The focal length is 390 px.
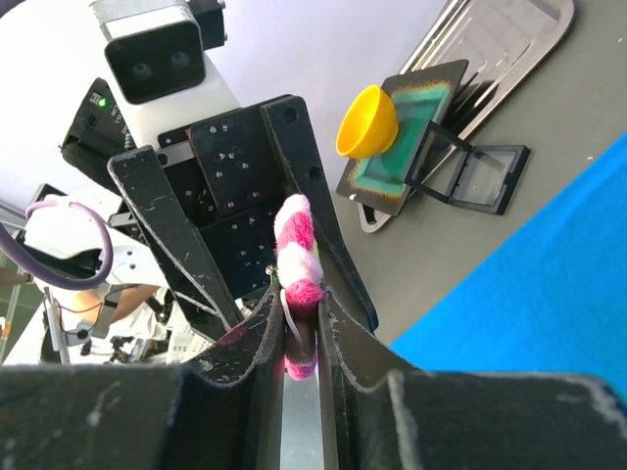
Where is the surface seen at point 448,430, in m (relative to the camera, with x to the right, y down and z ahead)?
(0.011, 0.016, 0.031)

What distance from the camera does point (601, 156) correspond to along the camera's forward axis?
29.6 centimetres

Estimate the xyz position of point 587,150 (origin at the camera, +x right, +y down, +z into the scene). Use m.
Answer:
(0.225, -0.072, 0.311)

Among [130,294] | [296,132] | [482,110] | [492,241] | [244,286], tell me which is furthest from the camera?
[130,294]

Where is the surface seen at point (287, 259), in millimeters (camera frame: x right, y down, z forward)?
(-8, 7, 125)

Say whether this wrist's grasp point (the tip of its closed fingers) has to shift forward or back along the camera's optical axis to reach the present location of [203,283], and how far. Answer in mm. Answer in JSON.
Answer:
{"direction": "forward", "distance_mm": 23}

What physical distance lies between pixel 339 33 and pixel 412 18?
0.132m

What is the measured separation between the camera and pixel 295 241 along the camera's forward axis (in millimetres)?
127

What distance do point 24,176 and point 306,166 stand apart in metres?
0.746

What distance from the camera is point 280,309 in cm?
11.4

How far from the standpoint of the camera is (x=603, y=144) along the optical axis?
30.0 centimetres

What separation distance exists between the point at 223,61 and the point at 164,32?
54.9cm

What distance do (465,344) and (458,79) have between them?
30.5cm

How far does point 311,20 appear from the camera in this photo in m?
0.643

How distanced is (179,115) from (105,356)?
311.1 cm

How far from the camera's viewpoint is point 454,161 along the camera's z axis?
44.7 centimetres

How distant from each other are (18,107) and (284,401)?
26.36 inches

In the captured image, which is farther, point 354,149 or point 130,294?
point 130,294

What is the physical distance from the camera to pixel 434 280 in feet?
1.367

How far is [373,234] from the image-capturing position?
0.559 metres

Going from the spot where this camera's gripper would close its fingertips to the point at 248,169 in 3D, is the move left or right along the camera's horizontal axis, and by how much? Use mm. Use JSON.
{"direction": "left", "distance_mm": 31}

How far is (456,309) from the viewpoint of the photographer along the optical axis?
0.375 m

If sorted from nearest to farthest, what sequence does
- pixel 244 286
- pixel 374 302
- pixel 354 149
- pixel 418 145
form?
1. pixel 244 286
2. pixel 418 145
3. pixel 374 302
4. pixel 354 149

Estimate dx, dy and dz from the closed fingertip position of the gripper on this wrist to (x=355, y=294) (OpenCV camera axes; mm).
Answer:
(23, 6, 28)

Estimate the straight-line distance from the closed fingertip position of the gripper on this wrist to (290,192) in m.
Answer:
0.072

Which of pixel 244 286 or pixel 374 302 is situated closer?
pixel 244 286

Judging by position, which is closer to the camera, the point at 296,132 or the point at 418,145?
the point at 296,132
